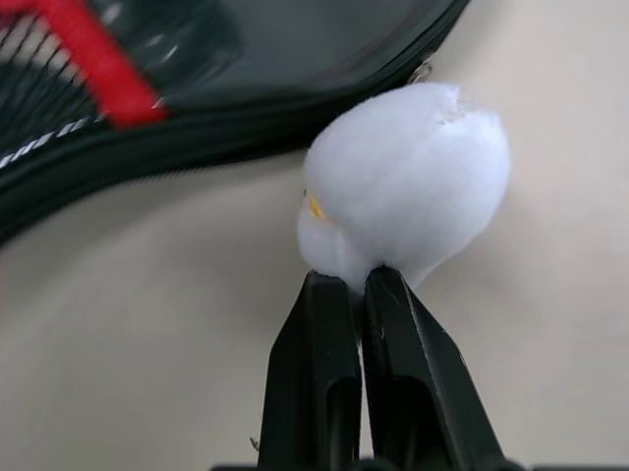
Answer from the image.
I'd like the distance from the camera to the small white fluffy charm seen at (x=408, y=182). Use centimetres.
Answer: 7.1
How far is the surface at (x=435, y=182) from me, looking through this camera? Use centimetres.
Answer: 7.1
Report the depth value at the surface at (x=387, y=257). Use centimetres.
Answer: 7.8
